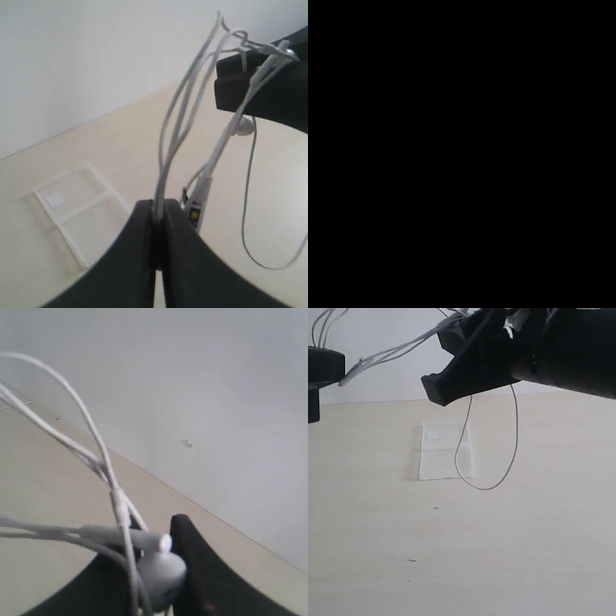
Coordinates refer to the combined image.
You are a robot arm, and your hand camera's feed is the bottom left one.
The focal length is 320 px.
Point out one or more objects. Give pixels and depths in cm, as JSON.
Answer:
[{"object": "white earbud", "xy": [158, 569], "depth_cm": 8.8}]

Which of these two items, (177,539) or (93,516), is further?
(93,516)

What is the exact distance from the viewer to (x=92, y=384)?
29.83 inches

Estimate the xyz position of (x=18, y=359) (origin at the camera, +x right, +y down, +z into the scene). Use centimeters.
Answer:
(-38.8, -29.3, 90.1)

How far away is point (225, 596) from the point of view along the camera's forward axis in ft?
0.227

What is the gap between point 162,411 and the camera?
653 mm

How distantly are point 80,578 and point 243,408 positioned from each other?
0.509 meters

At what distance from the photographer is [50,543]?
0.533 metres

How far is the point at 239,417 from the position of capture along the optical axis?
55.1cm

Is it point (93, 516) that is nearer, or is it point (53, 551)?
point (53, 551)

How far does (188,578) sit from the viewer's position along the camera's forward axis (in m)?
0.080

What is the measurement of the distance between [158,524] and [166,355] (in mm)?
326

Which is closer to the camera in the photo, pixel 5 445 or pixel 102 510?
pixel 102 510

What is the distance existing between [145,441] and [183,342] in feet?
0.778

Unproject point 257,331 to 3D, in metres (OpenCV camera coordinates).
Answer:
(0.160, -0.201, 0.484)

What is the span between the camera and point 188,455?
653mm

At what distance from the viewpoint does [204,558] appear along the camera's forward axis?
8.6cm

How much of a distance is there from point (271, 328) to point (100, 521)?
43.5 cm
